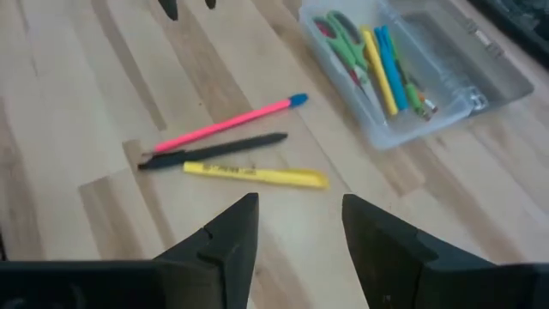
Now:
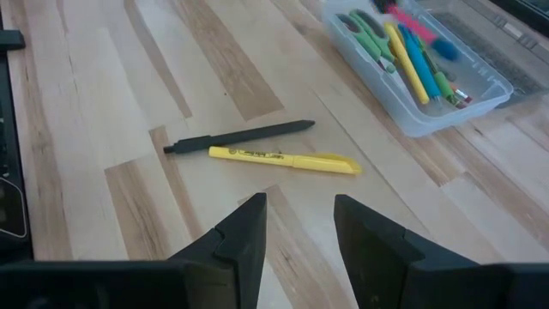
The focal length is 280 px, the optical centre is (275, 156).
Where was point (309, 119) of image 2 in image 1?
[282, 131]
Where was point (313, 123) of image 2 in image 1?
[286, 135]
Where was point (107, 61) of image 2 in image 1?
[75, 66]
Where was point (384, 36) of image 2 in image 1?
[360, 42]
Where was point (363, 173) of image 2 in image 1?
[331, 187]
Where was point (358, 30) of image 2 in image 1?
[335, 35]
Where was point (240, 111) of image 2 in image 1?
[215, 122]
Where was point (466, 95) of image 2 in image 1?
[433, 105]
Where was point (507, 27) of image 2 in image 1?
[477, 33]
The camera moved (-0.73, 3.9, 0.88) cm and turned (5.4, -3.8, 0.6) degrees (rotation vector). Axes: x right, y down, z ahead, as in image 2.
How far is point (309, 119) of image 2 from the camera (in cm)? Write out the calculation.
In image 1: (282, 131)
Lens distortion: small
Without the rotation = (282, 131) rotated by (-5.4, 3.8, -0.6) degrees = (300, 157)
Shift in y = 157 - 119 = 38 px
Pixels from centre = 157 - 156 = 1 px
Depth = (focal length · move down - pixels from centre · move ahead) / shift = (280 · 3.9 - 1 · 0.88) / 38 = (1092 - 0.88) / 38 = 1091.12 / 38 = 28.7 cm
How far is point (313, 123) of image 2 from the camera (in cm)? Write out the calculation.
In image 1: (286, 135)
Lens distortion: small
Without the rotation = (286, 135) rotated by (-5.4, 3.8, -0.6) degrees = (305, 161)
Shift in y = 161 - 123 = 38 px
Pixels from centre = 161 - 156 = 5 px
Depth = (focal length · move down - pixels from centre · move ahead) / shift = (280 · 3.9 - 5 · 0.88) / 38 = (1092 - 4.4) / 38 = 1087.6 / 38 = 28.6 cm
